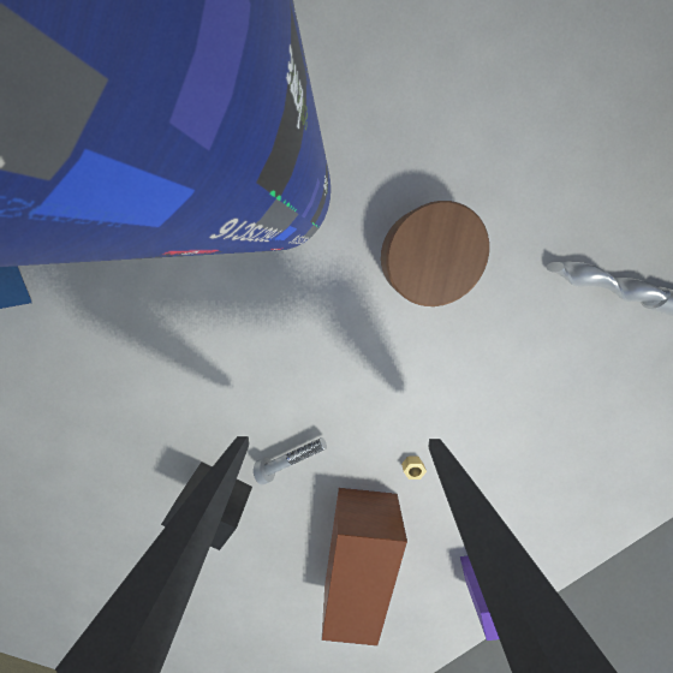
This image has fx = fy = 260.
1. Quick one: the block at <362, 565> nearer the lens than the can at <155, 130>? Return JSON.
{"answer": false}
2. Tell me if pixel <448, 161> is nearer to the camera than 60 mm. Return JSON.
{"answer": false}
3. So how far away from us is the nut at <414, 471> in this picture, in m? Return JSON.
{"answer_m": 0.172}
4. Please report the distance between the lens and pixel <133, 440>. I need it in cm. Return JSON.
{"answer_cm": 17.4}
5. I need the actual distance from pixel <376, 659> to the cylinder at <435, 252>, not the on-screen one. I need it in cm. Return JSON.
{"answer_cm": 37.9}
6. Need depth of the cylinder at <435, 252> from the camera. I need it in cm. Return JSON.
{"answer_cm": 11.0}
